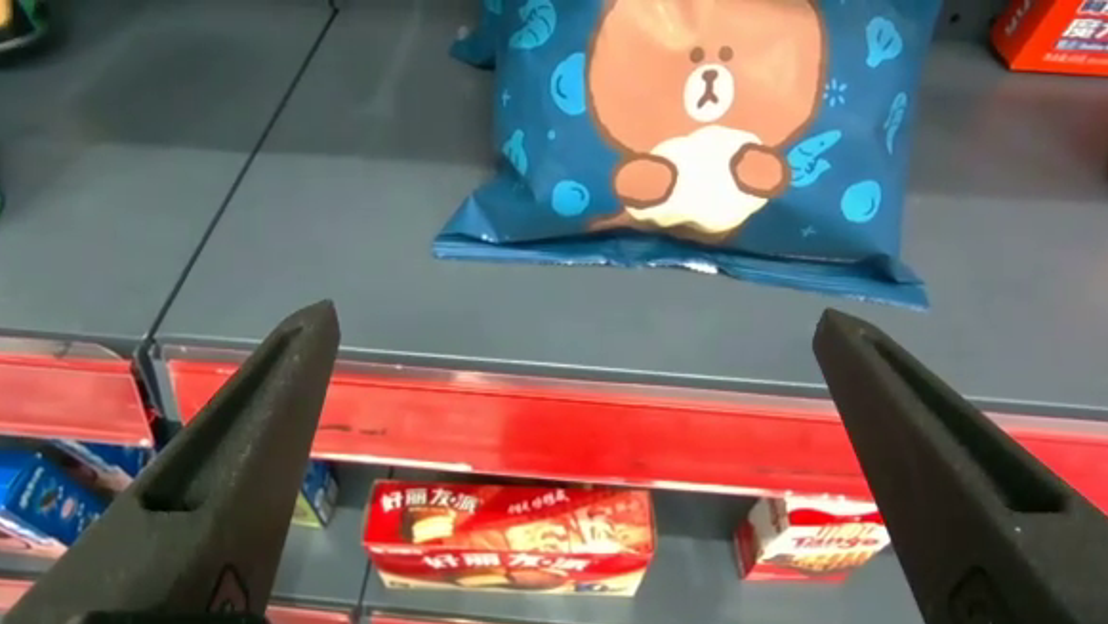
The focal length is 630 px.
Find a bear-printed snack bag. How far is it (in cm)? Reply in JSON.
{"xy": [702, 117], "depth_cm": 22.6}
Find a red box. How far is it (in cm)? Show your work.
Position in the image: (554, 540)
Opposite edges: (365, 534), (652, 542)
Size in the image = sqrt((652 - 365)^2 + (542 - 534)^2) = 287 px
Real size: about 24.1 cm
Distance from the camera = focal length * real size / size in the image = 630 * 24.1 / 287 = 52.9 cm
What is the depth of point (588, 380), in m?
0.247
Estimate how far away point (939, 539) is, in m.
0.085
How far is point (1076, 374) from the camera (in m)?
0.253
